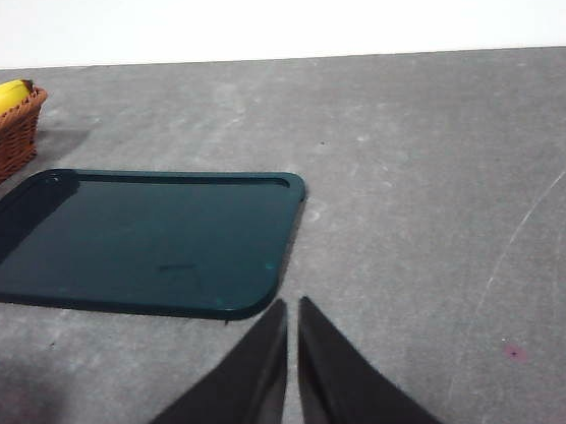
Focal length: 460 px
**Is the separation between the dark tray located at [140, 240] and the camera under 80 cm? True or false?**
True

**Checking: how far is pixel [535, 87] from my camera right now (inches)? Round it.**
Roughly 20 in.

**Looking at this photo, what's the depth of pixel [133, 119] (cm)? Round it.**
The camera is 56 cm from pixel [133, 119].

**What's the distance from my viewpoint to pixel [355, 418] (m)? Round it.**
That's 0.07 m.

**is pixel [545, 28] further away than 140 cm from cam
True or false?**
False

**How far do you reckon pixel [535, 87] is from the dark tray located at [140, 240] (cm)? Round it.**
Just about 46 cm.

